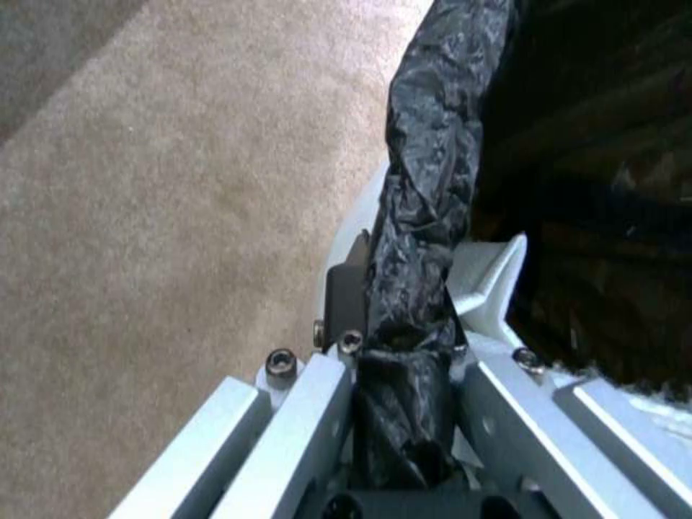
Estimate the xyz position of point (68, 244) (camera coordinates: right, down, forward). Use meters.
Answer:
(-0.312, -0.013, 0.392)

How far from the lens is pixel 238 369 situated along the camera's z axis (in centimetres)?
41.4

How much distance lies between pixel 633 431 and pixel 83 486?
433mm

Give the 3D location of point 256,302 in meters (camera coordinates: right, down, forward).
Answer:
(-0.112, 0.041, 0.444)

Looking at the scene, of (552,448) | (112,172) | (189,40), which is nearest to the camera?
(552,448)

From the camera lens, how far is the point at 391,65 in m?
0.656

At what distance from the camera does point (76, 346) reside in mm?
368

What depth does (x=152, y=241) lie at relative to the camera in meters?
0.423

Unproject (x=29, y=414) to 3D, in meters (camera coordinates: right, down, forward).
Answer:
(-0.308, 0.113, 0.339)

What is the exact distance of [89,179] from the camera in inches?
16.50

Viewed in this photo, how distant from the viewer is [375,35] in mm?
667

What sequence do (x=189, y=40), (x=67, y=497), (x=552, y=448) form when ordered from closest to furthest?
(x=552, y=448), (x=67, y=497), (x=189, y=40)

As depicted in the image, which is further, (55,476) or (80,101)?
(80,101)

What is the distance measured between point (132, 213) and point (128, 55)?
0.183 meters

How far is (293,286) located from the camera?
18.37 inches

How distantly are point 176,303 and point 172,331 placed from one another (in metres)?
0.026

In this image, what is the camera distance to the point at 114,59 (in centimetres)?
47.4

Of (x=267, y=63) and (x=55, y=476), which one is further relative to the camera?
(x=267, y=63)

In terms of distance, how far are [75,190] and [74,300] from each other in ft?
0.335

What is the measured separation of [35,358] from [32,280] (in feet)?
0.213

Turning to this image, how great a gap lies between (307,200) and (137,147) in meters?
0.226

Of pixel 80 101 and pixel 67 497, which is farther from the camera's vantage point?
pixel 80 101

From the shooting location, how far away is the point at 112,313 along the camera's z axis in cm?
38.8
